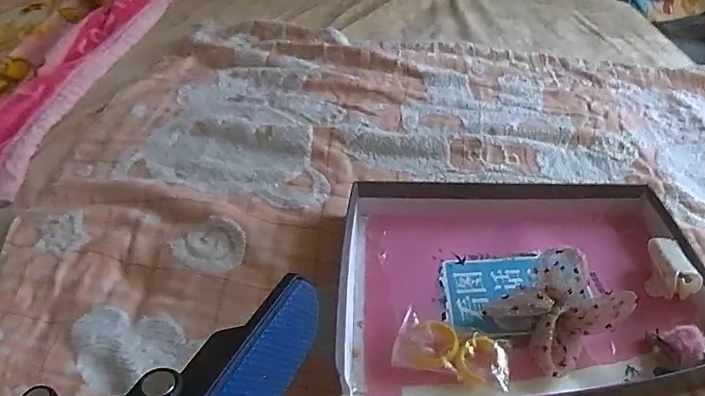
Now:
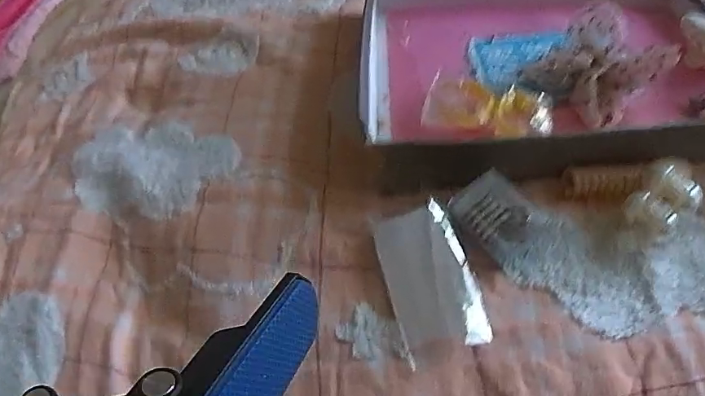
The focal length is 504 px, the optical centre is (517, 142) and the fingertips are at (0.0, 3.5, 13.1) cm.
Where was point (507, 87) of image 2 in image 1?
[472, 328]
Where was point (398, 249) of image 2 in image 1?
out of view
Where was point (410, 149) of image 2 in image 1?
out of view
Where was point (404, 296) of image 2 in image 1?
out of view
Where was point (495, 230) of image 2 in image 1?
out of view
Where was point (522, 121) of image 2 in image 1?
[483, 368]
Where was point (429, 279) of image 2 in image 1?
out of view
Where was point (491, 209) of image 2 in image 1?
out of view
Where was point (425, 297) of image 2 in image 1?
out of view
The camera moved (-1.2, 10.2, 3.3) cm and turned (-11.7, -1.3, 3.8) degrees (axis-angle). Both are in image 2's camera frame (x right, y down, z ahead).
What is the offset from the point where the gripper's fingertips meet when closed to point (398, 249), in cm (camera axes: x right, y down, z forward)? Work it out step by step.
In image 1: out of view, so can't triangulate
Depth by eye: about 24.4 cm
Right of the camera: about -6.0 cm
Down from the camera: about 5.4 cm
Offset = (right, down, depth) - fingertips = (-6.0, 5.4, 24.4) - (0.0, 3.5, 13.1) = (-6.0, 1.9, 11.3) cm
Between the fingers? no
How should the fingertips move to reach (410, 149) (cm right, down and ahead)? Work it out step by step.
In image 1: out of view, so can't triangulate
Depth by eye: about 26.0 cm
Right of the camera = (x - centre x) * depth / focal length = (410 - 517) * 26.0 / 504 = -5.5 cm
Down from the camera = (y - centre y) * depth / focal length = (149 - 142) * 26.0 / 504 = 0.4 cm
Offset = (right, down, depth) - fingertips = (-5.5, 0.4, 26.0) - (0.0, 3.5, 13.1) = (-5.5, -3.1, 12.9) cm
Between the fingers? no
